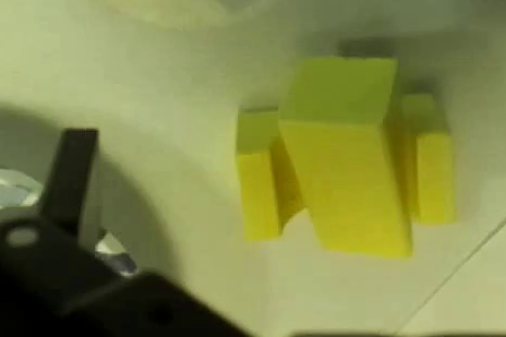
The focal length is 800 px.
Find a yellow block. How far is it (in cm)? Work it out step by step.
Position in the image: (430, 149)
Edges: (424, 94), (435, 223)
Apparent span = √((435 − 424)² + (223 − 94)²) = 129 px
Real span ≈ 3.7 cm
Distance from the camera = focal length × real span ÷ apparent span = 800 × 3.7 ÷ 129 = 22.9 cm
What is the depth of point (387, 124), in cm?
20.8
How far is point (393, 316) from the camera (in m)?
0.272
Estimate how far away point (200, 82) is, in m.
0.245
